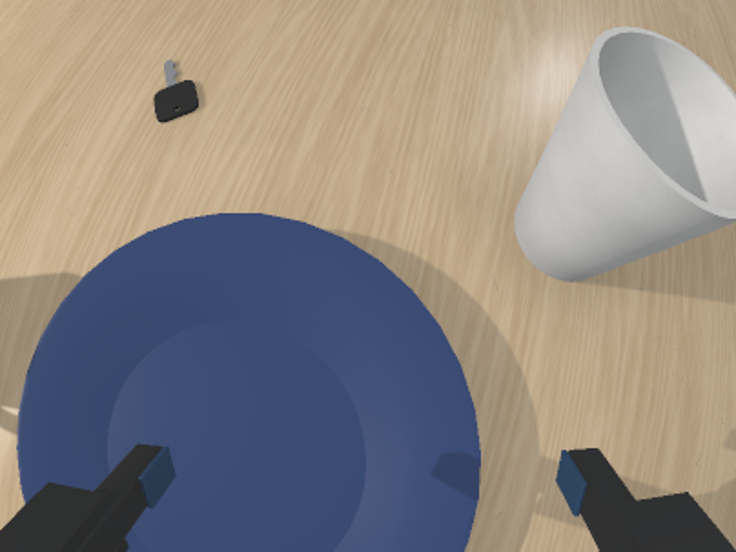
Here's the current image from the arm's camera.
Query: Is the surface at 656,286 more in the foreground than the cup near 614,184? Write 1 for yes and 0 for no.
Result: 0
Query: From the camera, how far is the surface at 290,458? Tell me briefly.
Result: Relative to the camera, the surface at 290,458 sits at a depth of 7.0 inches.
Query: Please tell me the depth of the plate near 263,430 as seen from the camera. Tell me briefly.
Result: From the lens, the plate near 263,430 is about 7.1 inches away.
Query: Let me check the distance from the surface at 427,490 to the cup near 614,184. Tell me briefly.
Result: Measured in 3D, the distance from the surface at 427,490 to the cup near 614,184 is 5.4 inches.
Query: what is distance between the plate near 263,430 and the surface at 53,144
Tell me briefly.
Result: Straight-line distance, the plate near 263,430 to the surface at 53,144: 8.9 inches.
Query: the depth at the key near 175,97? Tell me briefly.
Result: The camera is separated from the key near 175,97 by 9.3 inches.
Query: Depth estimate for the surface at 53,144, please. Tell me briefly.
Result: The surface at 53,144 appears at a camera distance of 9.1 inches.
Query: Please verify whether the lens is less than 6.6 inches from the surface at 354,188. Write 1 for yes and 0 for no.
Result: 0
